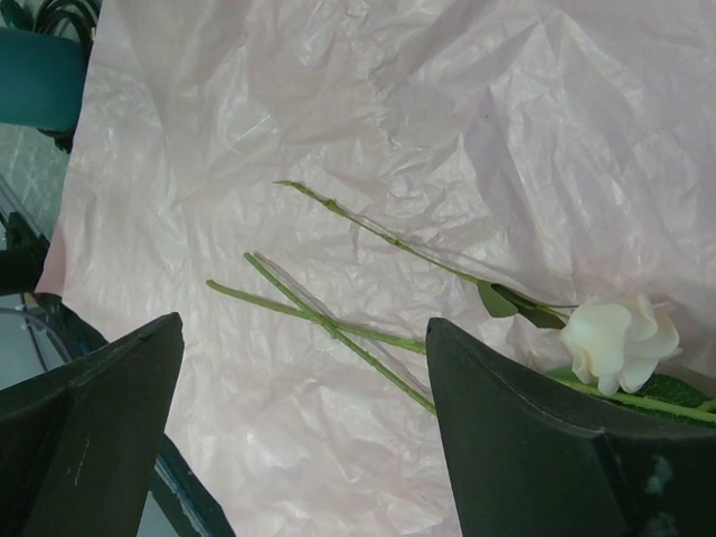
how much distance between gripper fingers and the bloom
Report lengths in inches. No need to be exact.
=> 5
